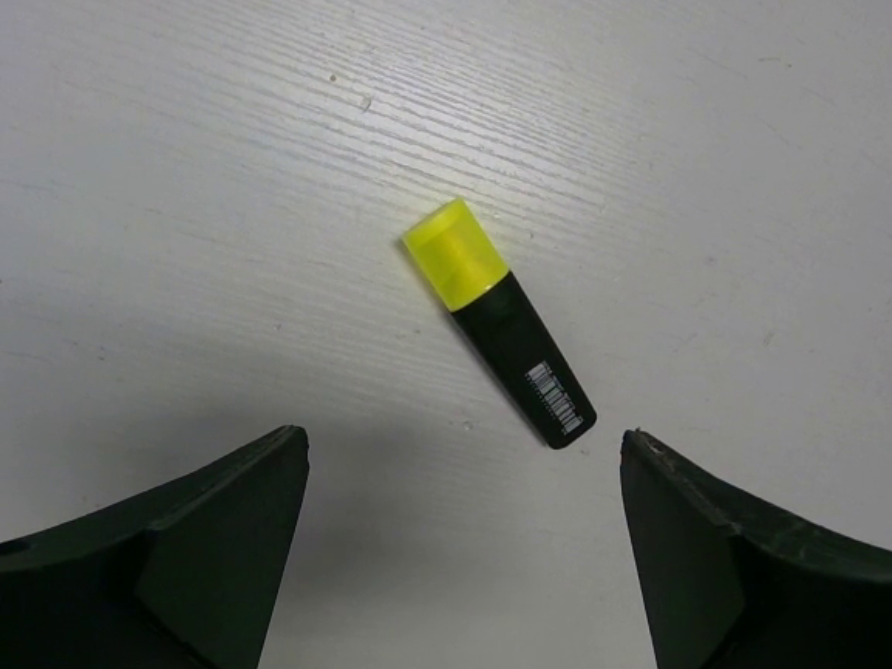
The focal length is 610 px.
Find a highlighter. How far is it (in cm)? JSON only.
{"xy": [449, 244], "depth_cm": 21.4}
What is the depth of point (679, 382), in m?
0.27
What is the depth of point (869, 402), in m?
0.30
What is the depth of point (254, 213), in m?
0.21
